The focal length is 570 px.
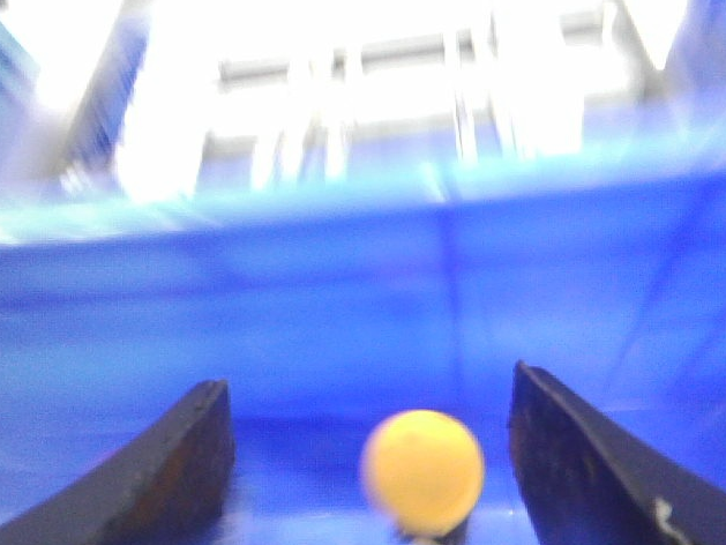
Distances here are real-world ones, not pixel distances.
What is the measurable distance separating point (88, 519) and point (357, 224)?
0.113 metres

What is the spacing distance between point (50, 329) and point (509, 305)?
174 mm

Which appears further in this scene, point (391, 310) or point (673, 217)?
point (391, 310)

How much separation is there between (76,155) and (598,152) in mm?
425

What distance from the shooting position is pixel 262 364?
245 mm

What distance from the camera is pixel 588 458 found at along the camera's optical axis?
83mm

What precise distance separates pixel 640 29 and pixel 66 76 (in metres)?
0.479

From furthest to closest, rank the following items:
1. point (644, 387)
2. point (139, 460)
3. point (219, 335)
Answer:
point (644, 387)
point (219, 335)
point (139, 460)

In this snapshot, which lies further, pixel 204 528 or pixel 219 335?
pixel 219 335

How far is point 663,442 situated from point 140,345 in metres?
0.239

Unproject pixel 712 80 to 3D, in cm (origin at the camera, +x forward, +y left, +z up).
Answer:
(39.2, -24.0, 13.2)

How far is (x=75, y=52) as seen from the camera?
0.519 meters

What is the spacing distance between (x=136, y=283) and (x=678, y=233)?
0.174 meters

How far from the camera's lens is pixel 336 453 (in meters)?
0.290

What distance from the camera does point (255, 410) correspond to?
0.290m

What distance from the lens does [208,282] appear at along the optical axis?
19.3 centimetres

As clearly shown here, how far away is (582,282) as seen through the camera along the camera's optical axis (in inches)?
7.65

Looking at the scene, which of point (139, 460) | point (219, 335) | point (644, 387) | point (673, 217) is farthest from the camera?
point (644, 387)

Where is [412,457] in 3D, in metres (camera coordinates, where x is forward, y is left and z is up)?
(0.203, -0.017, -0.065)

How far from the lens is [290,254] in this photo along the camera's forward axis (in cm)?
18.0

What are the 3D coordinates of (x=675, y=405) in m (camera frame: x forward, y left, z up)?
(0.278, -0.150, -0.064)

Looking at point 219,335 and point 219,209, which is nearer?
point 219,209

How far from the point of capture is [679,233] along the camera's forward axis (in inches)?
6.83
